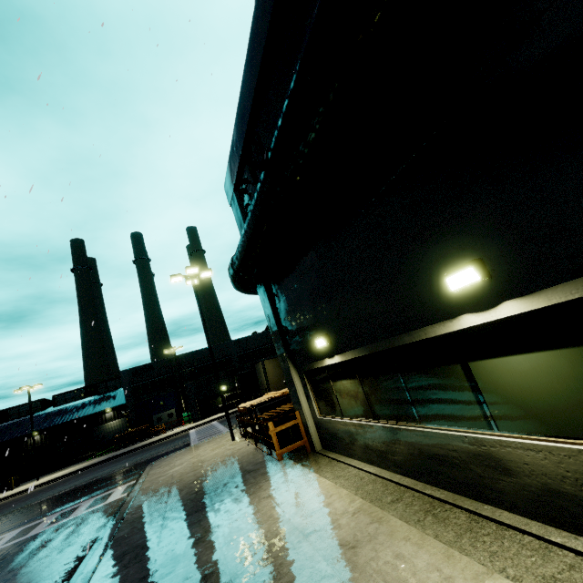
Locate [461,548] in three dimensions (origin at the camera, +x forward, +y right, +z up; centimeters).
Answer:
(373, 217, -329)

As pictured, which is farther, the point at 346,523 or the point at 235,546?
the point at 235,546

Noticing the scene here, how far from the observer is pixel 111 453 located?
35875 millimetres

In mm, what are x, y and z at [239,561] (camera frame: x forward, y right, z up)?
(4793, -861, -4441)

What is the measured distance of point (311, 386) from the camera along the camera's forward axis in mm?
9508

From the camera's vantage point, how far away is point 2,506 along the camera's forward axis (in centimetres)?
2248

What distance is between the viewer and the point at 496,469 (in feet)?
13.2

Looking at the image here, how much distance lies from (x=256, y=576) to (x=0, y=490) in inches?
1840

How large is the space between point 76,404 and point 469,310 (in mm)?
57479

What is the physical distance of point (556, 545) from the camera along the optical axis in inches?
130

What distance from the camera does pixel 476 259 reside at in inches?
141

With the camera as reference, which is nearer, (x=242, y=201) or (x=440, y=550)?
(x=440, y=550)

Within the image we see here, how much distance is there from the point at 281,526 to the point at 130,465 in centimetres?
2108

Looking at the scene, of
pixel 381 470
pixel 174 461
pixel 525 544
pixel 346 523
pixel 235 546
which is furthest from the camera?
pixel 174 461

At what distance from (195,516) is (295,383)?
445cm

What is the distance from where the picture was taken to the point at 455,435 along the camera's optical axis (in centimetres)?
452

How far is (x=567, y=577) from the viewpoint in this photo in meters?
2.94

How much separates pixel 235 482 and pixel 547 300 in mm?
9183

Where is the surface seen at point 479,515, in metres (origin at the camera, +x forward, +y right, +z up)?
(4.17, 2.69, -3.20)

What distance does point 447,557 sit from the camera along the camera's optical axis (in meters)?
3.47

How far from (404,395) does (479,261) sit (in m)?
3.12

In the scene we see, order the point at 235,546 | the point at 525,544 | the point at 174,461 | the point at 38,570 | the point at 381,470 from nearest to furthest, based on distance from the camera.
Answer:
the point at 525,544
the point at 235,546
the point at 381,470
the point at 38,570
the point at 174,461

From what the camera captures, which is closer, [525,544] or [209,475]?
[525,544]
